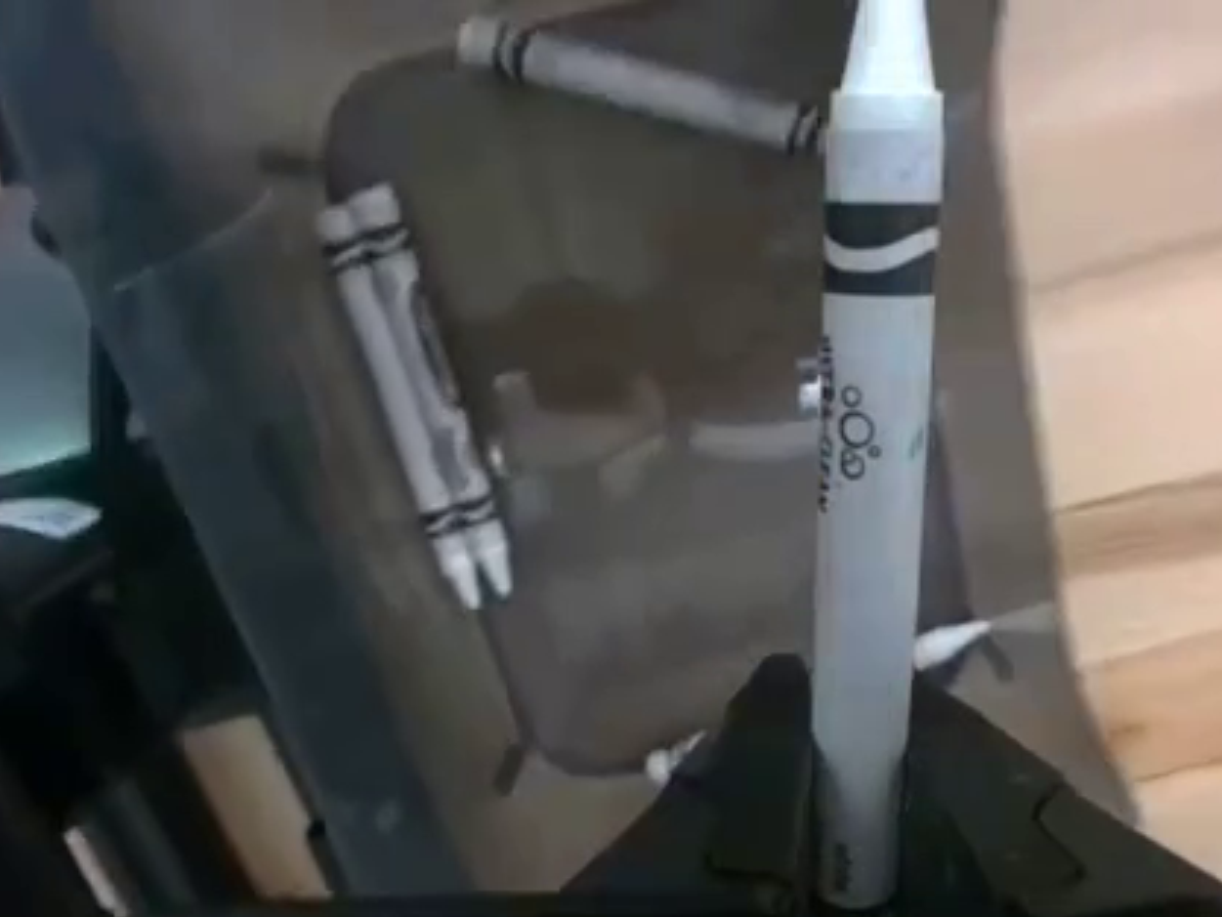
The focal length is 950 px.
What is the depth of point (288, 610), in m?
0.224
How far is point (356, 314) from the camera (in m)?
0.200
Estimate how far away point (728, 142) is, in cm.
19.8
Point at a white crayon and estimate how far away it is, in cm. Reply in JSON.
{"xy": [347, 259], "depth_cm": 19.7}
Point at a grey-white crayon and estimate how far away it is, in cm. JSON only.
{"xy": [534, 57], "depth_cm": 19.0}
